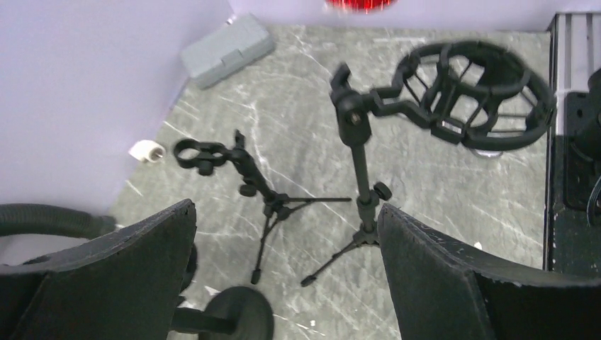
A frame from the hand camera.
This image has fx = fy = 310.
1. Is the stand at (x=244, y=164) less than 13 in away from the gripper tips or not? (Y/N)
Y.
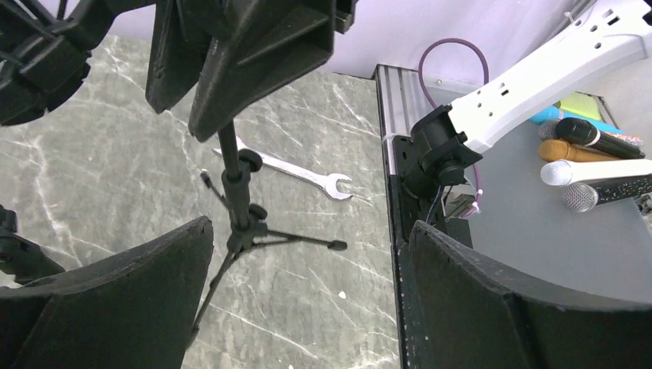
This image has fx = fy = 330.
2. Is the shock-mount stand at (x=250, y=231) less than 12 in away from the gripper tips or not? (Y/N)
Y.
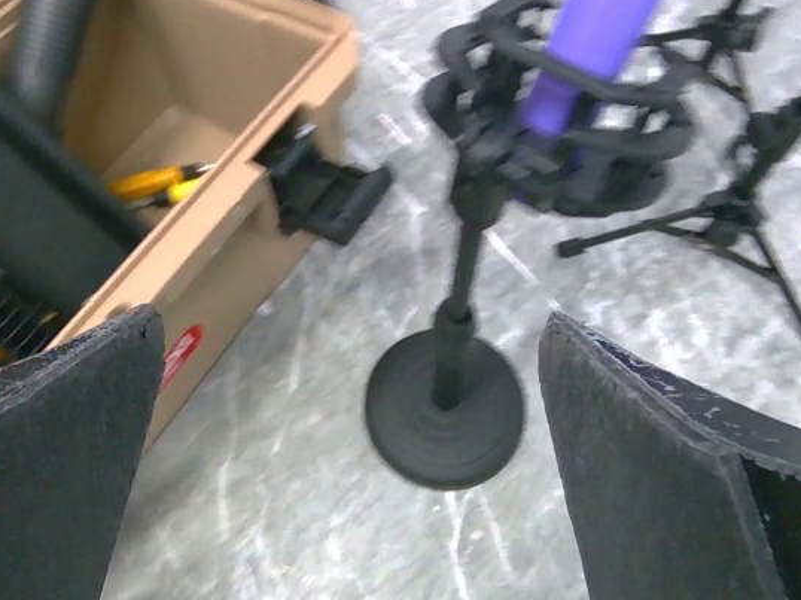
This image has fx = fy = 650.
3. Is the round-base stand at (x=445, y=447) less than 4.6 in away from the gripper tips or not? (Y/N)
N.
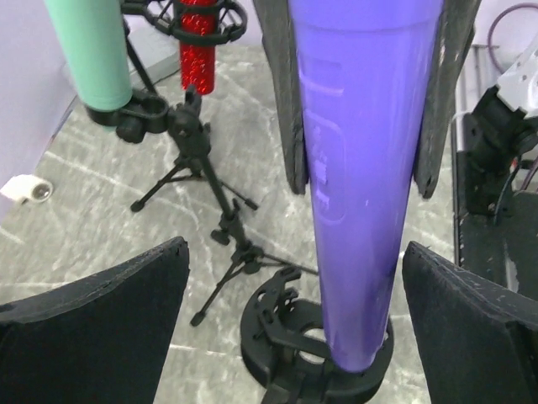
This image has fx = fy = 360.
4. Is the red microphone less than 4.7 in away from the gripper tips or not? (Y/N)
N.
